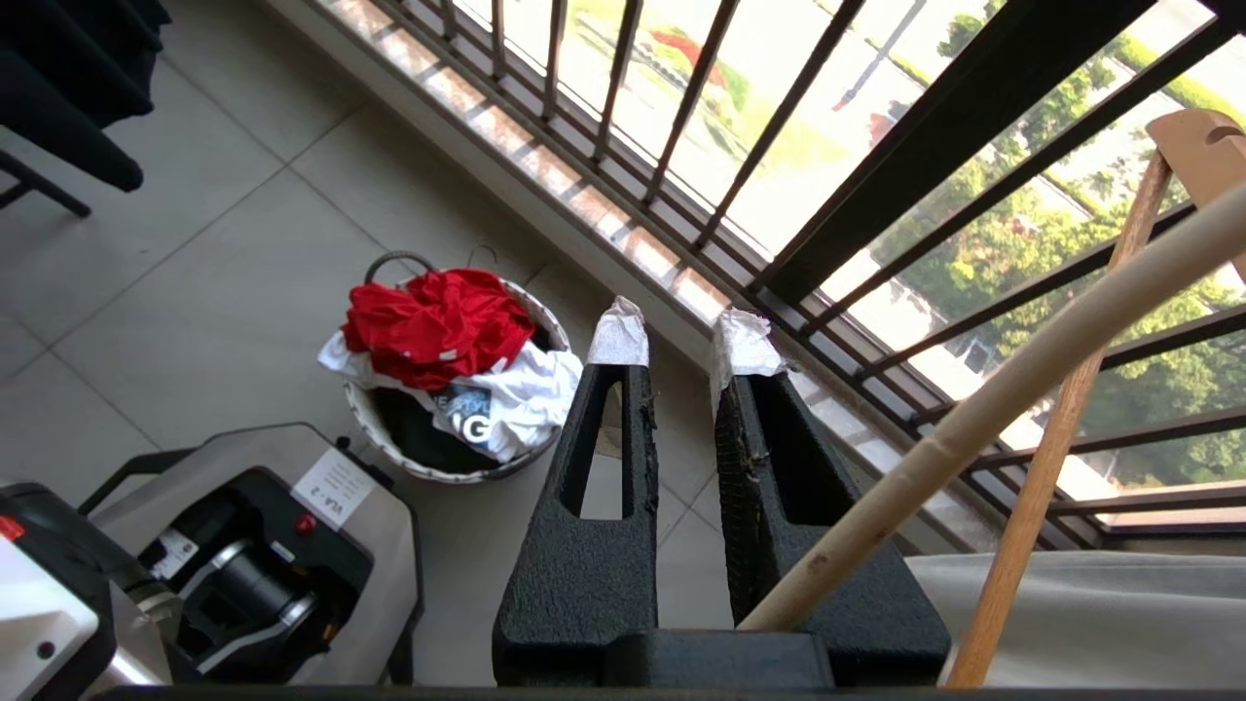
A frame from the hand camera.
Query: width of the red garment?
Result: roughly 17.7 cm
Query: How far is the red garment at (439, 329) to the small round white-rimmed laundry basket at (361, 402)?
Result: It comes to 20.3 cm.
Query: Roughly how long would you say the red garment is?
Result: around 29.2 cm
